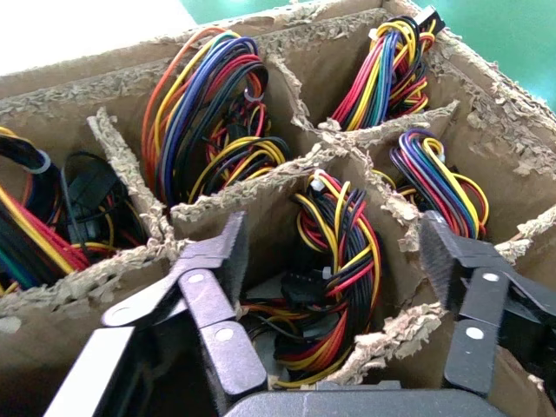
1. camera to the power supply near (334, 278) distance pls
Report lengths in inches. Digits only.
6.6
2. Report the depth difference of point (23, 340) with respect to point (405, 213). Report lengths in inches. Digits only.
-1.1
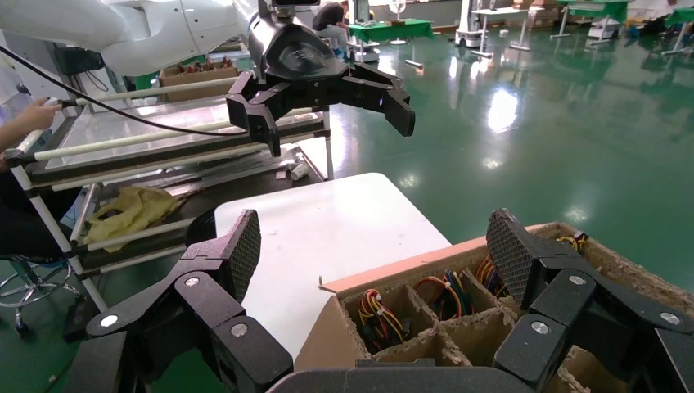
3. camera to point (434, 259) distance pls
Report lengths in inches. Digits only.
18.9
